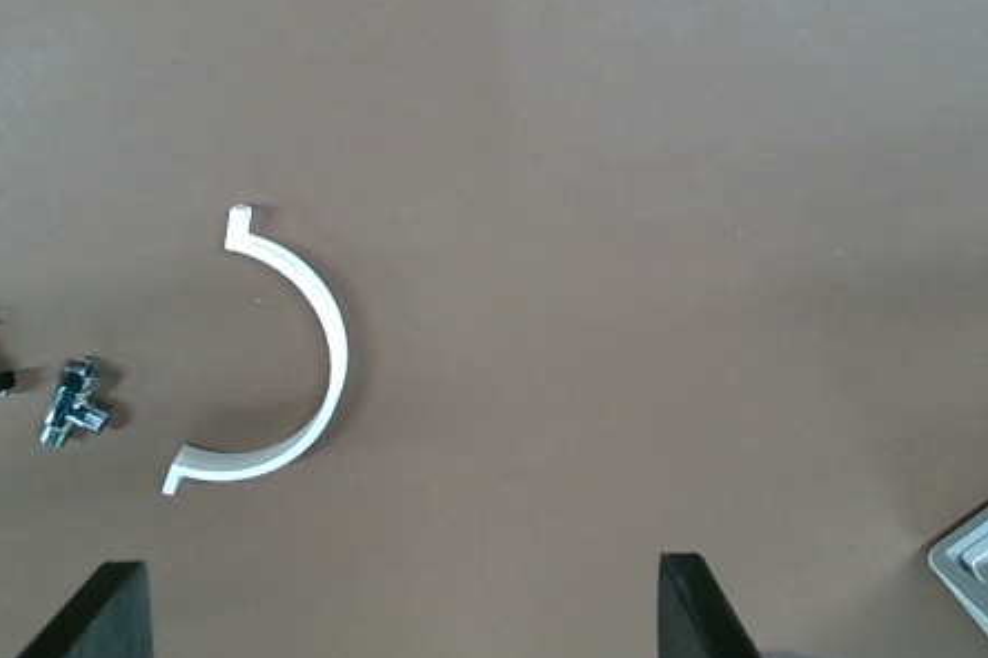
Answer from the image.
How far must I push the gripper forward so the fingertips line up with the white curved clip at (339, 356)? Approximately 37.2 cm.
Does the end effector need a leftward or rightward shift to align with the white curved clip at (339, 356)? I'm going with left.
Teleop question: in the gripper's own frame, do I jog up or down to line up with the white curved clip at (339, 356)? Shift down.
